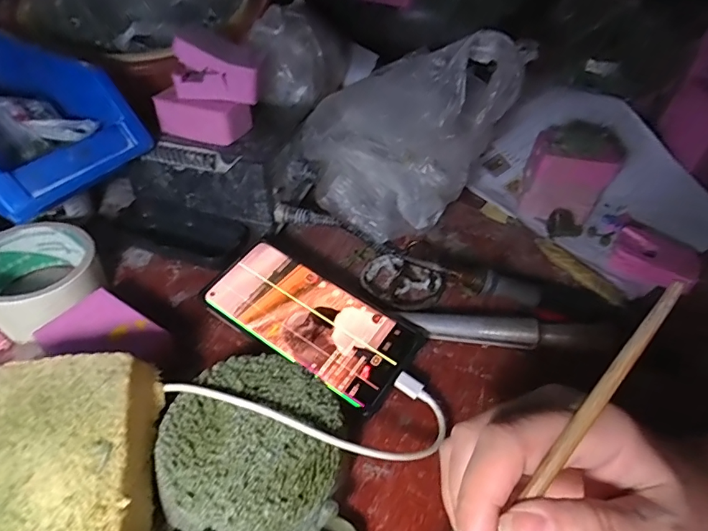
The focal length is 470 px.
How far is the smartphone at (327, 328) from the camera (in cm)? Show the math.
Opposite edges: (231, 266), (396, 378)
Physical size across the view ≈ 15.0 cm
Apparent size = √((396 - 231)² + (378 - 266)²) = 199 px
Distance from the camera = focal length · physical size / apparent size = 470 · 15.0 / 199 = 35.4 cm
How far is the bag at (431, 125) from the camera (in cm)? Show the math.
Opposite edges: (495, 30), (372, 238)
Physical size across the view ≈ 20.7 cm
Apparent size = √((495 - 372)² + (238 - 30)²) = 242 px
Distance from the camera = focal length · physical size / apparent size = 470 · 20.7 / 242 = 40.2 cm
